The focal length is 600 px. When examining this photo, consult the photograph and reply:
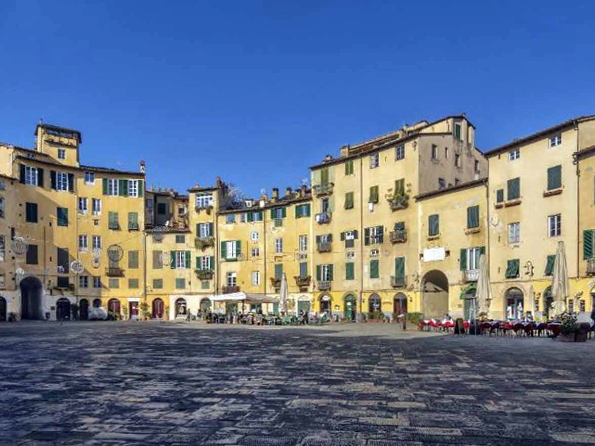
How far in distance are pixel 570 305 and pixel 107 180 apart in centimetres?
4771

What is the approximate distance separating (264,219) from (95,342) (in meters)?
37.8

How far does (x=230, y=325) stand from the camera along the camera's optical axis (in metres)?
45.3

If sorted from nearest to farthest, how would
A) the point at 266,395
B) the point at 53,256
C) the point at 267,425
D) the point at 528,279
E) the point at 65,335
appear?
the point at 267,425
the point at 266,395
the point at 65,335
the point at 528,279
the point at 53,256

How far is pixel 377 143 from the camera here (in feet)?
195

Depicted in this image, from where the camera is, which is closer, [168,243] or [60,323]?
[60,323]

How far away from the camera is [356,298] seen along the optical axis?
5324 centimetres

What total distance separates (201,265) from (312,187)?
1616cm

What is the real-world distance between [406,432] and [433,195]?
4050 centimetres

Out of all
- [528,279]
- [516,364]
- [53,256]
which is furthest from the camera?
[53,256]

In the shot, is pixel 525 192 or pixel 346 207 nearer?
pixel 525 192

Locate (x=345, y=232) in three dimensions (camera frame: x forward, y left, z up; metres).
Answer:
(54.76, -4.37, -0.84)

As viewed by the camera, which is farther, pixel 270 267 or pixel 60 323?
pixel 270 267

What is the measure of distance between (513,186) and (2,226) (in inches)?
1743

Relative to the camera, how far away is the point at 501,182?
4050 centimetres

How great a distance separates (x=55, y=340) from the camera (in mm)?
27030

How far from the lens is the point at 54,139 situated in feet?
209

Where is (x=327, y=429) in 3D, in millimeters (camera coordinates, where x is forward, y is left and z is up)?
(7507, -383, -2598)

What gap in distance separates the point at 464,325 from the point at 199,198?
137ft

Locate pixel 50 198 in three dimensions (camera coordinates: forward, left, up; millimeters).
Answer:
(59914, 24584, 2423)

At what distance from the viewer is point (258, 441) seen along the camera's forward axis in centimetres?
691

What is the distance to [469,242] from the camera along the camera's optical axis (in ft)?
140

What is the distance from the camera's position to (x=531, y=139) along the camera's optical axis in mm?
38105
